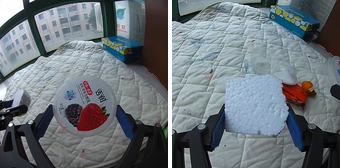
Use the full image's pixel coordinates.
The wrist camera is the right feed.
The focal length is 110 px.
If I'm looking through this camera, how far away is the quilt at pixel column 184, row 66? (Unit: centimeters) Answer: 25.5 centimeters, roughly.
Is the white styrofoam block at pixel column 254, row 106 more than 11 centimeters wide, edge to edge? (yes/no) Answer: no
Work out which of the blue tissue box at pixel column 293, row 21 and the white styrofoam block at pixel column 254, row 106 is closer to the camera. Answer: The white styrofoam block is the nearer one.
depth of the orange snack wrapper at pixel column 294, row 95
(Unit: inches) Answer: I'd say 8.9 inches.
